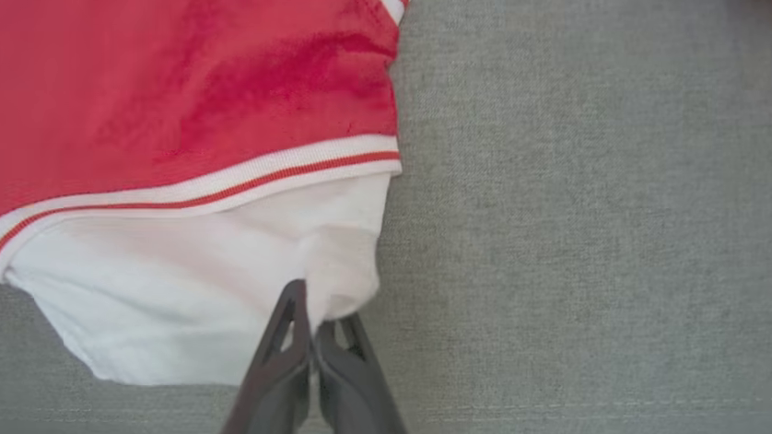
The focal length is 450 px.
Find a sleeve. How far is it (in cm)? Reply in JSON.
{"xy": [182, 299], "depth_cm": 15.3}
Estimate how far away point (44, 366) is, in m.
0.20
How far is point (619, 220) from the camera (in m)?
0.18
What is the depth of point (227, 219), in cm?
18.1
